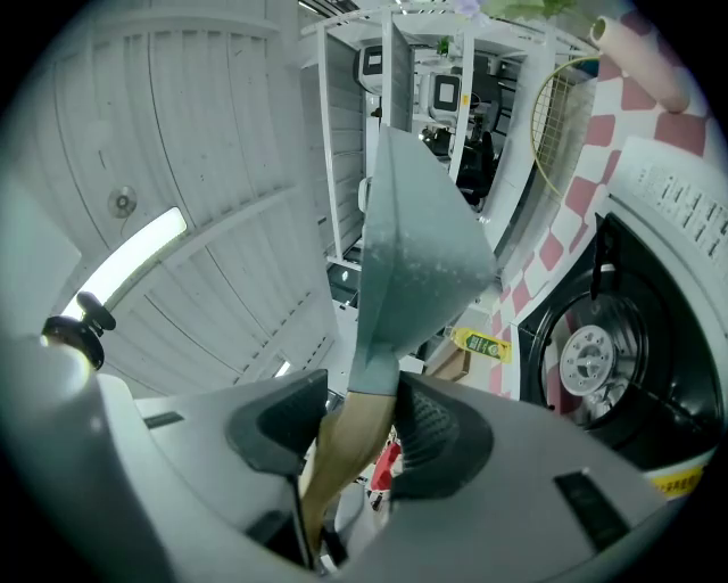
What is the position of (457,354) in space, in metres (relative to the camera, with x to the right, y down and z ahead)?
(1.451, 0.980, 2.327)

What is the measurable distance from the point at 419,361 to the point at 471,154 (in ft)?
13.537

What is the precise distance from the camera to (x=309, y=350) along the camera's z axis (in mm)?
4154

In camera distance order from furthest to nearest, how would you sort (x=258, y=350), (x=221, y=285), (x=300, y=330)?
(x=300, y=330)
(x=258, y=350)
(x=221, y=285)

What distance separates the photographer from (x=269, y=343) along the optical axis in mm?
2601

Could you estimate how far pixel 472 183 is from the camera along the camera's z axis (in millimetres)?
1275

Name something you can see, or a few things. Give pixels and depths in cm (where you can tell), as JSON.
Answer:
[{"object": "handle", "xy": [347, 444], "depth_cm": 6.7}, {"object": "pan", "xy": [414, 216]}]

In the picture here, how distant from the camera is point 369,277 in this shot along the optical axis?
0.062 m

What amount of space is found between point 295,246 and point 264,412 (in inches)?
109.37

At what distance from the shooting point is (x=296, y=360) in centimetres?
366.6

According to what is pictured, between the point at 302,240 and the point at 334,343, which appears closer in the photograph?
the point at 302,240

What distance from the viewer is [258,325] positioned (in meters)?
2.317

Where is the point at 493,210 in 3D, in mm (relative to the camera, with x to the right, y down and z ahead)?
(961, -587, 1016)

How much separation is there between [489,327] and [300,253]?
9.507 ft

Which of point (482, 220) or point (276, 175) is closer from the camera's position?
point (482, 220)

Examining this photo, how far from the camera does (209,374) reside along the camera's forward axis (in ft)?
5.386

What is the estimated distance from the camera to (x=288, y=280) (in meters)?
2.664

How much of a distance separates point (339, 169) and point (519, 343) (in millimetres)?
1501
